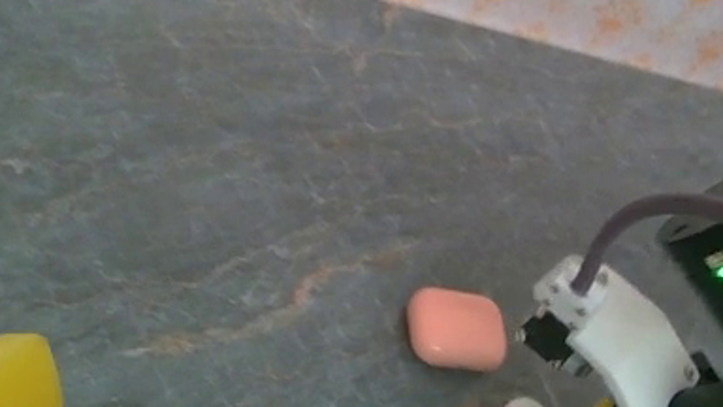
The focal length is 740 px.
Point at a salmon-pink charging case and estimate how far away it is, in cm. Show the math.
Position in the image: (458, 332)
Endpoints: (452, 366), (460, 293)
Size in the image = √((460 − 452)² + (366 − 293)²) = 73 px
Physical size ≈ 4.1 cm
Depth = focal length × physical size ÷ size in the image = 740 × 4.1 ÷ 73 = 41.6 cm
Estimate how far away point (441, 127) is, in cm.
55.9
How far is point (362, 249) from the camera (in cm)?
45.1
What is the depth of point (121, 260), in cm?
37.6
